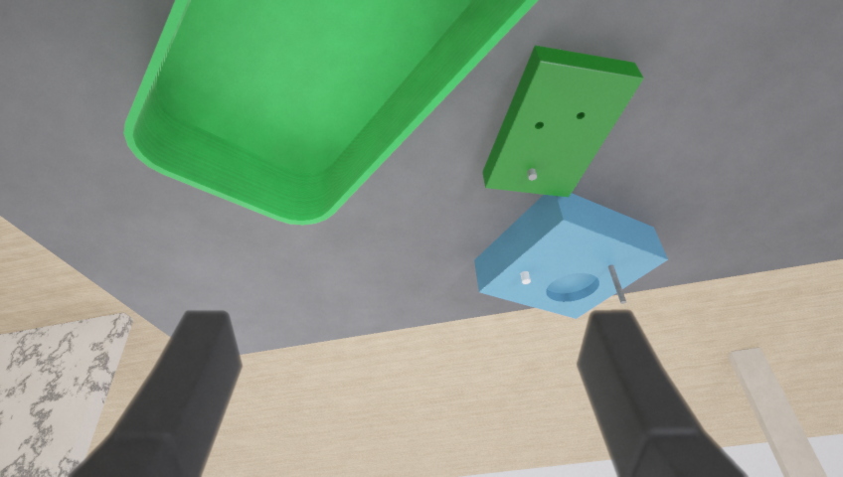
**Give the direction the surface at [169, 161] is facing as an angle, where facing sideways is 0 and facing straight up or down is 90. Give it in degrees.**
0 deg

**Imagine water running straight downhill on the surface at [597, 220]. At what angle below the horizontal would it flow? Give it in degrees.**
90 deg

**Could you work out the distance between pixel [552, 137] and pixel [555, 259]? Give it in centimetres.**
12.6 cm

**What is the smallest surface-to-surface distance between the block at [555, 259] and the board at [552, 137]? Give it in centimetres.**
0.6 cm

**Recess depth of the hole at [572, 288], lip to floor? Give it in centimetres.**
1.0 cm

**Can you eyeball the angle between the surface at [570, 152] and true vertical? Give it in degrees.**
90 deg

